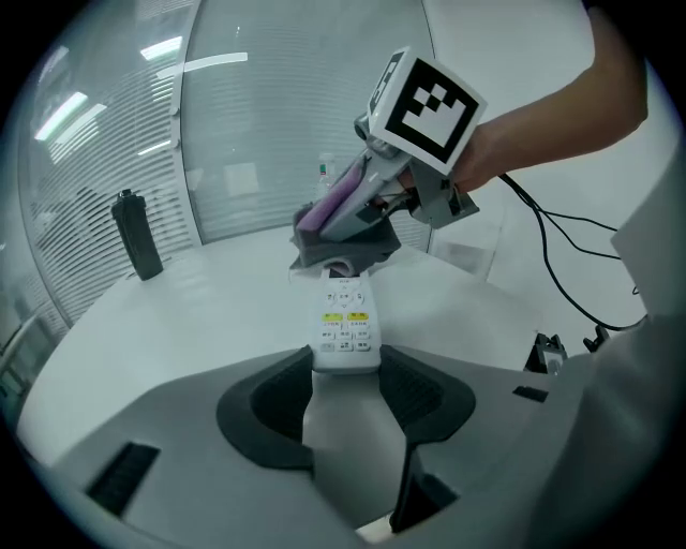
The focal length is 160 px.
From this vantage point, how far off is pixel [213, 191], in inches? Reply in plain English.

Along the camera's viewing axis, pixel [213, 191] is 15 inches out.

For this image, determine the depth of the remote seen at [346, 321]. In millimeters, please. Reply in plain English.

The remote seen at [346, 321] sits 109 millimeters from the camera.

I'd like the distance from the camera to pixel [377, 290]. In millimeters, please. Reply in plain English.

Pixel [377, 290] lies at roughly 197 millimeters from the camera.

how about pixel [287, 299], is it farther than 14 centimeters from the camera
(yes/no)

Yes.

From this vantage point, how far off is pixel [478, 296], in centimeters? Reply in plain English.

Pixel [478, 296] lies at roughly 17 centimeters from the camera.

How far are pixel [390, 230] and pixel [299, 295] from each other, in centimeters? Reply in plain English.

In the real scene, pixel [390, 230] and pixel [299, 295] are separated by 14 centimeters, point to point.

